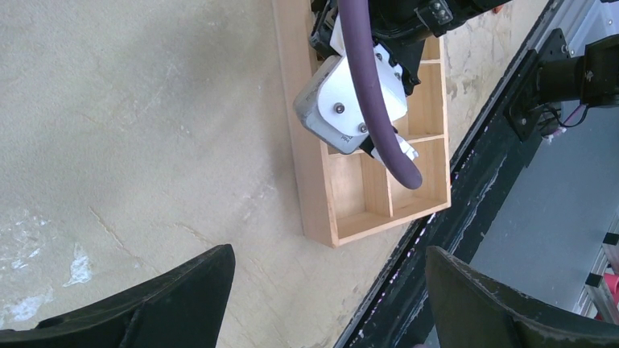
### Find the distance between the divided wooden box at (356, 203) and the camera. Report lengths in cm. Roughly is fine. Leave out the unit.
38

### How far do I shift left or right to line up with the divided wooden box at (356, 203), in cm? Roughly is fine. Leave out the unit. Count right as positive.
2

